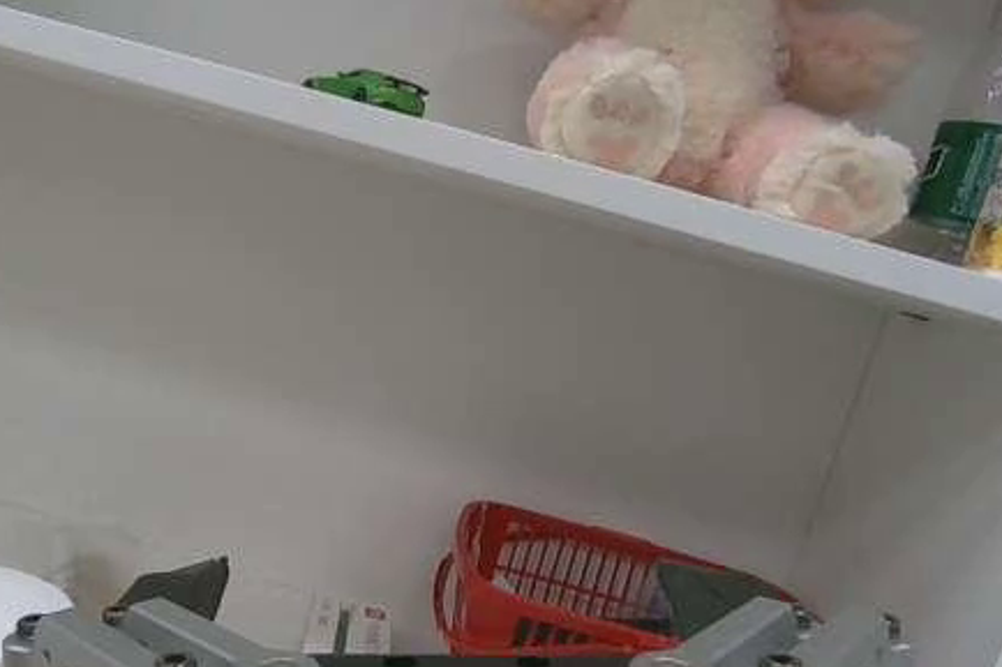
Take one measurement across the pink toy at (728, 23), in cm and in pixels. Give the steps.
Real size ≈ 19.8 cm
Opposite edges: (543, 23), (890, 23)
Apparent size = 890 − 543 = 347 px
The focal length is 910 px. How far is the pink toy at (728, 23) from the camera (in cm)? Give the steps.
Distance = focal length × real size / apparent size = 910 × 19.8 / 347 = 51.9 cm
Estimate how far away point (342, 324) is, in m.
0.671
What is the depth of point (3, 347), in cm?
69.6
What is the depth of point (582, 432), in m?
0.670
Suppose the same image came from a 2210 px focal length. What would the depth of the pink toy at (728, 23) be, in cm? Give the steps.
Distance = focal length × real size / apparent size = 2210 × 19.8 / 347 = 126.1 cm
